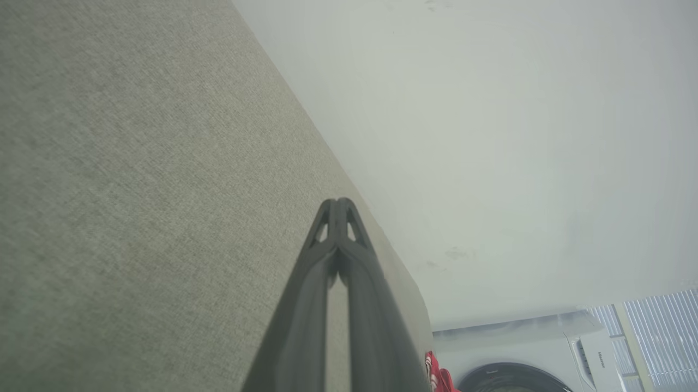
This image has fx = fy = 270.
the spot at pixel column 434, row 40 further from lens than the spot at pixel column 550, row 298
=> no
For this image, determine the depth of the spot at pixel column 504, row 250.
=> That's 85.4 centimetres.
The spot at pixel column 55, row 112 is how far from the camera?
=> Around 12.8 centimetres.
